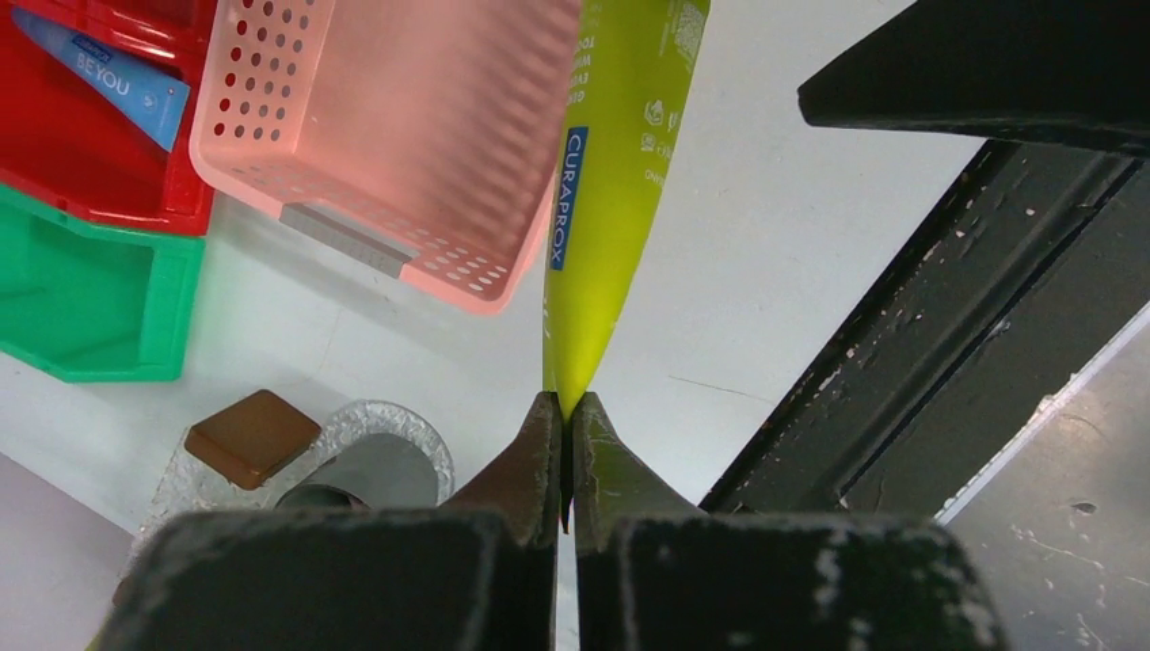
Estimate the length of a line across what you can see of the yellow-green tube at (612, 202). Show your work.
True size ≈ 2.2 cm
Edges: (558, 189), (654, 213)
Apparent size = √((654 - 558)² + (213 - 189)²) = 99 px
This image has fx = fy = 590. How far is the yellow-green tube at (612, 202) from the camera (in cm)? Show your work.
Depth = focal length × true size / apparent size = 590 × 2.2 / 99 = 13.1 cm
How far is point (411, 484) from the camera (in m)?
0.417
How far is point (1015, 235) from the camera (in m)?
0.347
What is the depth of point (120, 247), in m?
0.459
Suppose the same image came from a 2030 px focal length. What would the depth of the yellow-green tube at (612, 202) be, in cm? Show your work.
Depth = focal length × true size / apparent size = 2030 × 2.2 / 99 = 45.1 cm
